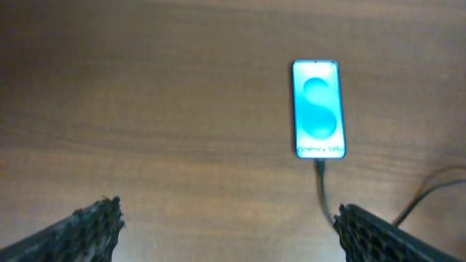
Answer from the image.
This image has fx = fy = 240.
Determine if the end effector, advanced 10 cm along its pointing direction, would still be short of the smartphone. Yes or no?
yes
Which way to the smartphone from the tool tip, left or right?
right
